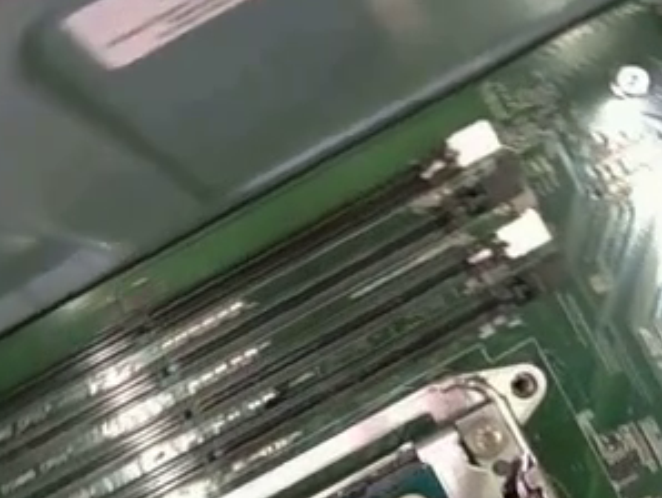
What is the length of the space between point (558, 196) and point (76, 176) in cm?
11.0

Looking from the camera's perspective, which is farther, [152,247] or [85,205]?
[152,247]

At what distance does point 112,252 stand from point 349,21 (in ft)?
0.281

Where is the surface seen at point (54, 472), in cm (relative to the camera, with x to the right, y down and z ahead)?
(-5.9, 4.8, 18.8)

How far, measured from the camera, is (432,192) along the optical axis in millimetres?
187

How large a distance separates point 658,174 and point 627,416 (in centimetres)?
5.3

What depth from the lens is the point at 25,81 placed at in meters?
0.084

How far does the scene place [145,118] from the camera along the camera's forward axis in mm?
111

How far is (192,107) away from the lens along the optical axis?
117mm

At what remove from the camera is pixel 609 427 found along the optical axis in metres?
0.188

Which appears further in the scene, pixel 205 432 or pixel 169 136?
pixel 205 432

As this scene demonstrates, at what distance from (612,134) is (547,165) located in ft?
0.051

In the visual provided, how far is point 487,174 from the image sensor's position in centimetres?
17.4

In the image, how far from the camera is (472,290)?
0.188 metres

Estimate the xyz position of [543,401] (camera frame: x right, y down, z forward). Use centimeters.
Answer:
(4.6, 3.3, 18.9)

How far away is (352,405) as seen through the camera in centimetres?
18.8

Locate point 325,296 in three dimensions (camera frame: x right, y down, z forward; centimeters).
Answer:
(-0.1, 1.0, 18.9)

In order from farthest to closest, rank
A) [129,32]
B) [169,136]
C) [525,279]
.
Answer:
[525,279] > [169,136] > [129,32]

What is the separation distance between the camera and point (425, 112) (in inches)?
7.54

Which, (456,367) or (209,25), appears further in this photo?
(456,367)

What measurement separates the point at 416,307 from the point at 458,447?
0.101ft

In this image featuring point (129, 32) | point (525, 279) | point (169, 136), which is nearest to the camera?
point (129, 32)

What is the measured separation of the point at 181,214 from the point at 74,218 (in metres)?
0.034
